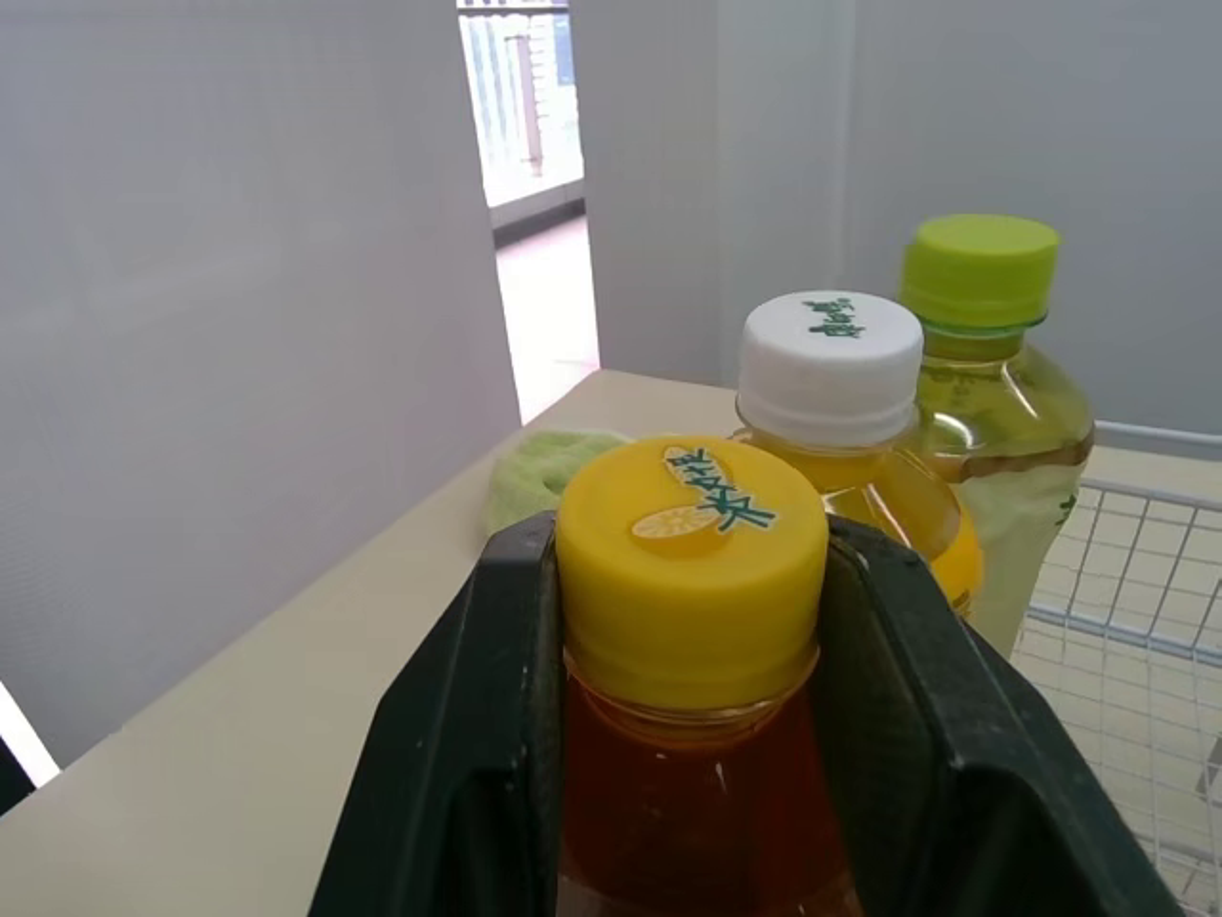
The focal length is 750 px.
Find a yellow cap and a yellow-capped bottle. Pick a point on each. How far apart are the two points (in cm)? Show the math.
Yellow cap: pixel (690, 535), depth ≈ 7.9 cm
Yellow-capped bottle: pixel (829, 362), depth ≈ 10.4 cm
Difference across the image ≈ 3.1 cm
Depth difference = 10.4 - 7.9 = 2.5 cm
Distance = sqrt(difference across the image^2 + depth difference^2) = sqrt(3.1^2 + 2.5^2) = 4.0 cm
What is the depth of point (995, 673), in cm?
6.3
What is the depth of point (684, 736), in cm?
8.0
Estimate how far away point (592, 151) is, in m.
0.920
